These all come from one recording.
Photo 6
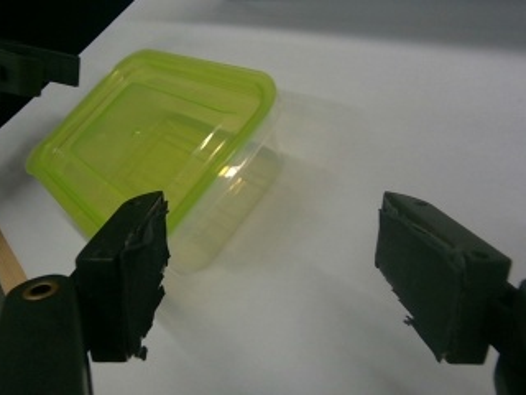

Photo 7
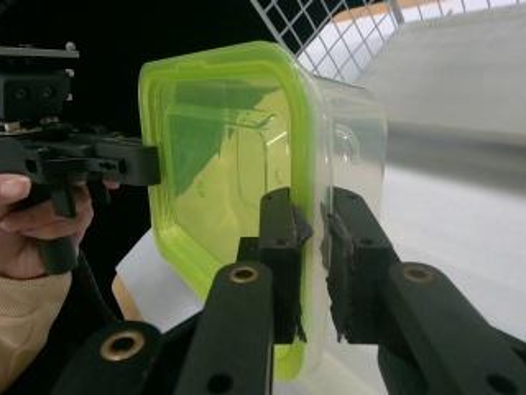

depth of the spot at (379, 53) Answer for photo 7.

16.6 inches

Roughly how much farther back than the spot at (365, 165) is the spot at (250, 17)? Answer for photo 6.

4.9 inches

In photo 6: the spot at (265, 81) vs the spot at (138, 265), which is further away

The spot at (265, 81)

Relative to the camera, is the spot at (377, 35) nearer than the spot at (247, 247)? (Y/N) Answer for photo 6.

N

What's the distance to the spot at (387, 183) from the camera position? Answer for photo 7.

12.0 inches

